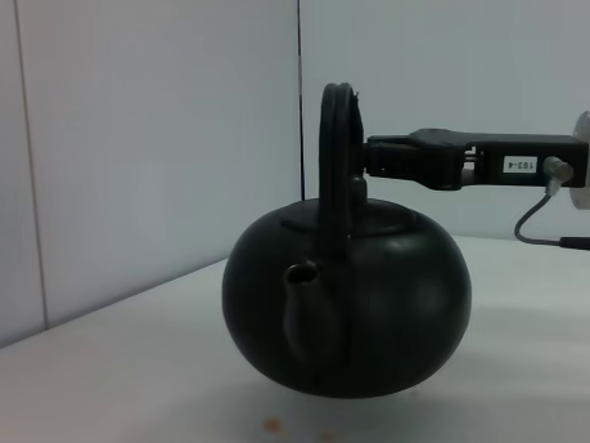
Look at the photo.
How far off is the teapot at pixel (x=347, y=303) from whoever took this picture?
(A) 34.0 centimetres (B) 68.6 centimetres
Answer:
(A) 34.0 centimetres
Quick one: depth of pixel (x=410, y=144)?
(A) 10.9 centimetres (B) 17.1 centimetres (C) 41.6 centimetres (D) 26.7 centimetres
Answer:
(C) 41.6 centimetres
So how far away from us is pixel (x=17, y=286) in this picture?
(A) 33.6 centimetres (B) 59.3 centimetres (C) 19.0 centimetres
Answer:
(B) 59.3 centimetres
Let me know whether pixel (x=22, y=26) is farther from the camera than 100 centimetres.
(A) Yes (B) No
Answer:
(B) No
